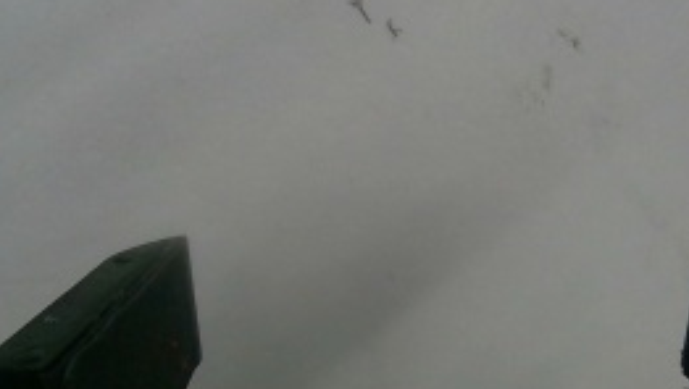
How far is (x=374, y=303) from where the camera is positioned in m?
0.16

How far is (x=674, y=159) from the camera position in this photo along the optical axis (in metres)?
0.19

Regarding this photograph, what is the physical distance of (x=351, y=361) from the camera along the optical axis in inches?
6.48

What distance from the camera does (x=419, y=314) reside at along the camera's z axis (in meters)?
0.17

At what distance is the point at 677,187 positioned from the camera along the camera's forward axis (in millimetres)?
187
